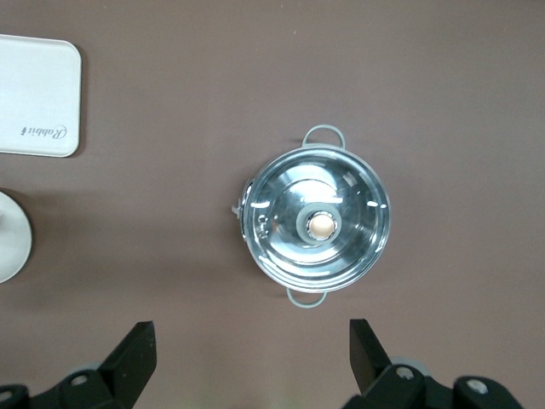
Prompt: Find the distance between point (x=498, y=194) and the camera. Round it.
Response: 67 centimeters

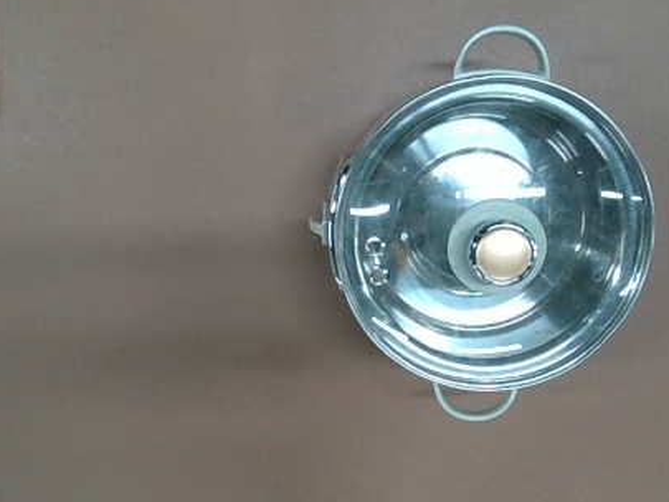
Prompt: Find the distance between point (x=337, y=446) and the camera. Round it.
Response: 66 centimeters

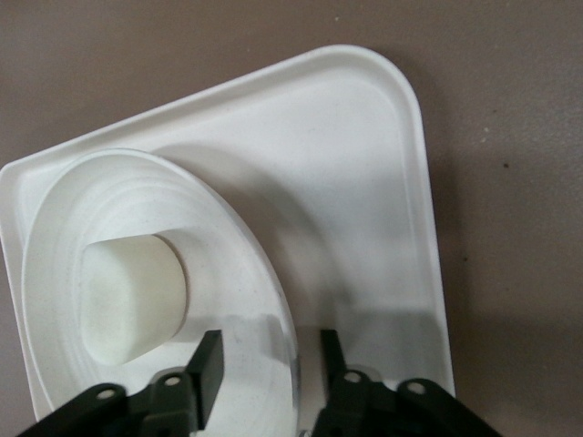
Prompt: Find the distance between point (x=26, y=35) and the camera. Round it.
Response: 24 centimeters

